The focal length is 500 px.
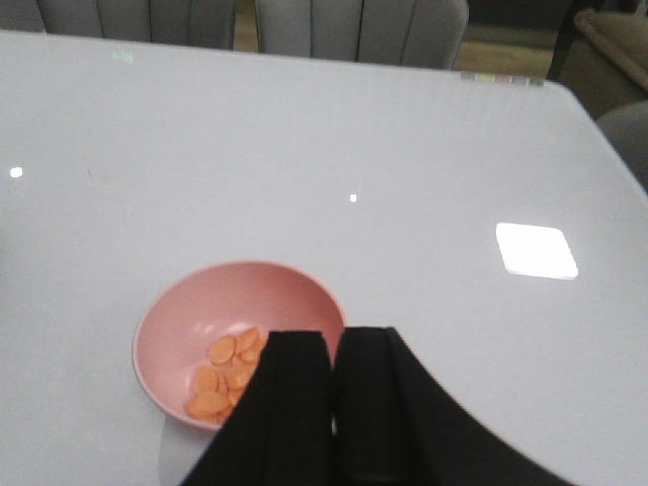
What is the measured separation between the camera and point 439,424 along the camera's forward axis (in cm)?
7.8

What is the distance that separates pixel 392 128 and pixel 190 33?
0.790 meters

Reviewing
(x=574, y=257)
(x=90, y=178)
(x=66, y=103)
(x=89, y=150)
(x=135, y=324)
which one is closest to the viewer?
(x=135, y=324)

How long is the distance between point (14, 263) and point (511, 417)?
1.373 ft

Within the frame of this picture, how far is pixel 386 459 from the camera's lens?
0.074 metres

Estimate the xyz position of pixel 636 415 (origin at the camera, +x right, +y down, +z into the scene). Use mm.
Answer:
(227, 133, 362)

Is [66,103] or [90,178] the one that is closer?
[90,178]

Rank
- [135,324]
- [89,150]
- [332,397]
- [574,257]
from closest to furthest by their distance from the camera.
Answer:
[332,397] → [135,324] → [574,257] → [89,150]

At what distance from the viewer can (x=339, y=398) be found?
0.291 ft

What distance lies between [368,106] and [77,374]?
50.9 centimetres

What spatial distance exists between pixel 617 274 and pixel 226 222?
1.238ft

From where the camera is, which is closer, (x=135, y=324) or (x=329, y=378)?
(x=329, y=378)

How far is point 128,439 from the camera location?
322 mm

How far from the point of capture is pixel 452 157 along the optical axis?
2.024 feet

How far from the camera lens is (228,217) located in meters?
0.500

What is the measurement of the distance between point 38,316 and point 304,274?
0.696 feet

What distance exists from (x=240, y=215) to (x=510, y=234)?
0.905ft

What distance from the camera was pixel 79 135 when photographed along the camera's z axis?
598 mm

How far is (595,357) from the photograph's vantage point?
400 mm

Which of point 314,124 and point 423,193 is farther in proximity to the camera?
point 314,124

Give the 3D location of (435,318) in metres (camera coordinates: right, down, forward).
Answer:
(0.096, 0.073, 0.417)

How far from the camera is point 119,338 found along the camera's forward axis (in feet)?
1.246

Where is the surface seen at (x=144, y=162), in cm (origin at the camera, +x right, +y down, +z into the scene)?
(-19.9, -7.8, 56.4)
